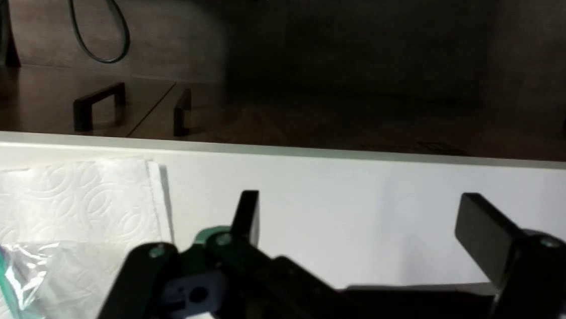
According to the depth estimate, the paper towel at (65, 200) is 32.8cm from the camera.
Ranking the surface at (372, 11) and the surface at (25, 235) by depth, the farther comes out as the surface at (372, 11).
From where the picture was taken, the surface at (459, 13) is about 124.6cm away.
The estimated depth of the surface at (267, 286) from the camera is 8.7cm.
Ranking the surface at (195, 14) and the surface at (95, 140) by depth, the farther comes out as the surface at (195, 14).
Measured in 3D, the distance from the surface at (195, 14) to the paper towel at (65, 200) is 90.7cm.
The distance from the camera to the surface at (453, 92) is 132.1cm.
